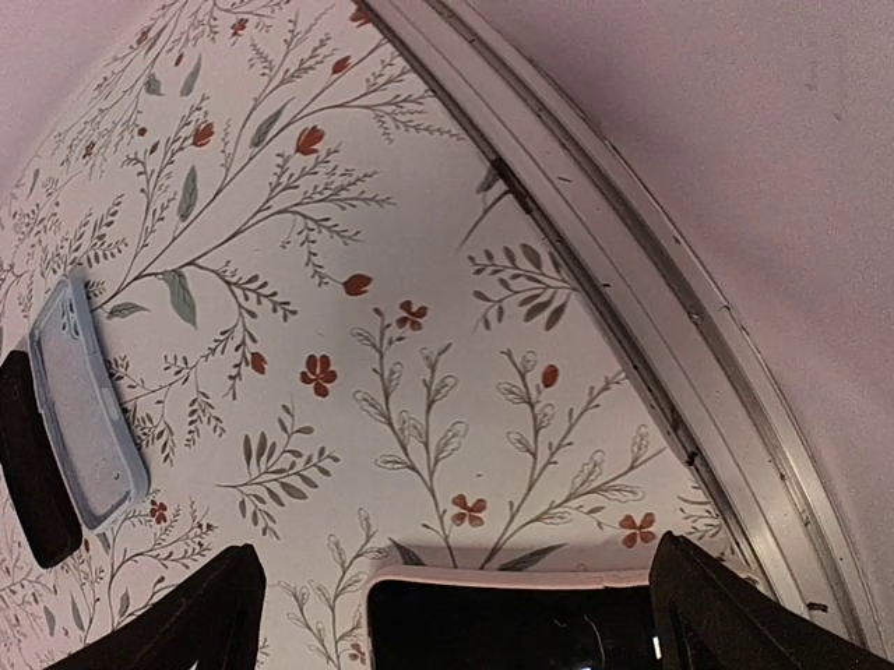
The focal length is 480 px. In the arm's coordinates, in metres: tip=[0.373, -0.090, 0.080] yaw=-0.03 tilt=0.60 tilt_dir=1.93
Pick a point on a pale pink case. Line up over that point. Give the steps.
Pale pink case: at (510, 626)
Spot straight below the gripper: (504, 498)
Error right in the image: about 0.003 m
Error up in the image: about -0.047 m
Image right, in the arm's axes = (cos(yaw), sin(yaw)) = (cos(-0.03), sin(-0.03)) = (1.000, -0.030)
Image up, in the arm's axes = (-sin(yaw), cos(yaw)) = (0.030, 1.000)
Move = error right * image right + error up * image up = 0.003 * (1.000, -0.030) + (-0.047) * (0.030, 1.000) = (0.002, -0.047) m
Target = tip + move = (0.373, -0.090) + (0.002, -0.047) = (0.375, -0.137) m
Distance to move = sqrt(0.002^2 + (-0.047)^2) = 0.047 m
Lined up before the move (within 0.02 m)? 0.047 >= 0.02, so no
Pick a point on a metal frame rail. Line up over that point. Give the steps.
Metal frame rail: at (629, 321)
Spot straight below the gripper: (504, 498)
Error right in the image: about 0.046 m
Error up in the image: about 0.060 m
Image right, in the arm's axes = (cos(yaw), sin(yaw)) = (cos(-0.03), sin(-0.03)) = (1.000, -0.030)
Image up, in the arm's axes = (-sin(yaw), cos(yaw)) = (0.030, 1.000)
Move = error right * image right + error up * image up = 0.046 * (1.000, -0.030) + 0.060 * (0.030, 1.000) = (0.048, 0.059) m
Target = tip + move = (0.373, -0.090) + (0.048, 0.059) = (0.421, -0.031) m
Distance to move = sqrt(0.048^2 + 0.059^2) = 0.076 m
Lined up before the move (within 0.02 m)? 0.076 >= 0.02, so no
